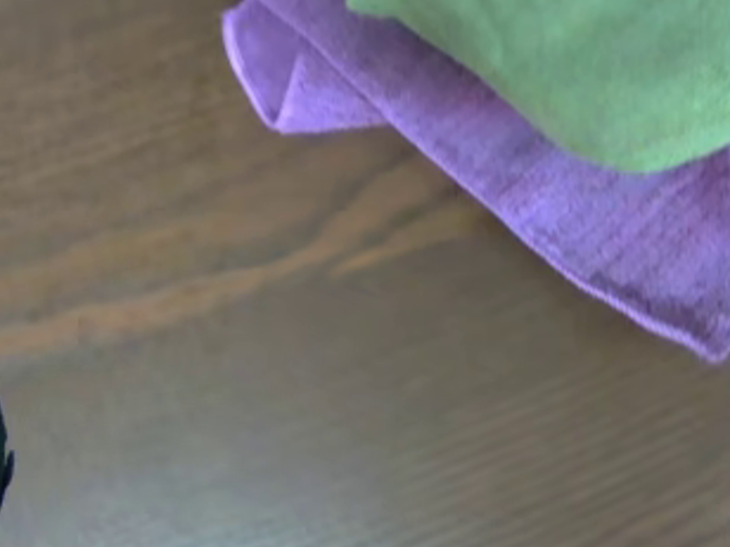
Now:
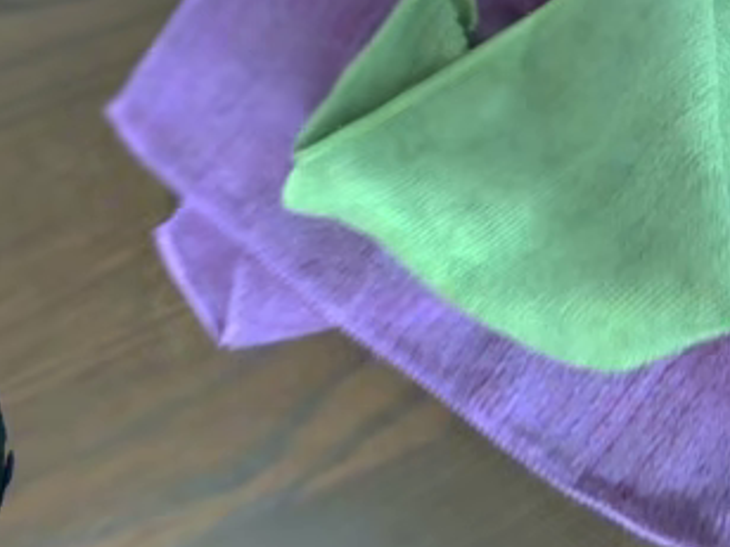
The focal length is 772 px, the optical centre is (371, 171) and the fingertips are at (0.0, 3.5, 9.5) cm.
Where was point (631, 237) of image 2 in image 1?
[673, 34]
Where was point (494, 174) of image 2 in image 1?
out of view
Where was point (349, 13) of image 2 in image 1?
out of view
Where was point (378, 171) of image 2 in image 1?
out of view
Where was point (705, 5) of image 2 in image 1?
out of view
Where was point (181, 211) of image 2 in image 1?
[247, 1]
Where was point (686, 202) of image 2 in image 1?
[726, 4]
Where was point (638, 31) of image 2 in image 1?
out of view
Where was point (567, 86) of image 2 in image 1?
out of view
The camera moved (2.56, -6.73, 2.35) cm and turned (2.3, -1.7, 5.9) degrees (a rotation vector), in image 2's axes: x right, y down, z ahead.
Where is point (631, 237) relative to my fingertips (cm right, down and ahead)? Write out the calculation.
In image 1: (673, 34)
Lens distortion: small
Corrected for the turn = (673, 34) rotated by (-2.3, 1.7, -5.9) degrees = (683, 33)
Disparity in y = 33 - 237 = -204 px
Pixels from centre = 33 - 171 = -138 px
Depth = (focal length · move down - pixels from centre · move ahead) / disparity = (772 · (-6.73) - (-138) · 2.35) / (-204) = (-5195.56 - (-324.3)) / (-204) = -4871.26 / (-204) = 23.9 cm
Right of the camera = (x - centre x) · depth / focal length = (631 - 371) · 23.9 / 772 = 8.0 cm
Down from the camera = (y - centre y) · depth / focal length = (237 - 171) · 23.9 / 772 = 2.0 cm
From the fingertips = (right, down, depth) - fingertips = (8.0, 2.0, 23.9) - (0.0, 3.5, 9.5) = (8.0, -1.5, 14.4) cm
Between the fingers? no
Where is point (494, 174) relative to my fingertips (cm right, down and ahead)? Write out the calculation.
In image 1: out of view, so can't triangulate
Depth by eye ≈ 26.1 cm
Right of the camera = (x - centre x) · depth / focal length = (494 - 371) · 26.1 / 772 = 4.2 cm
Down from the camera = (y - centre y) · depth / focal length = (174 - 171) · 26.1 / 772 = 0.1 cm
From the fingertips = (right, down, depth) - fingertips = (4.2, 0.1, 26.1) - (0.0, 3.5, 9.5) = (4.2, -3.4, 16.6) cm
Between the fingers? no
